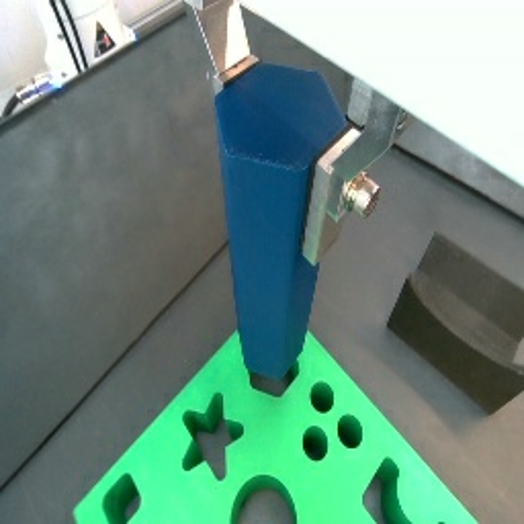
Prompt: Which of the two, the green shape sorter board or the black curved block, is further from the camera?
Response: The black curved block

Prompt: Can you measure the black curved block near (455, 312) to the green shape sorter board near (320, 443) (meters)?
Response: 0.21 m

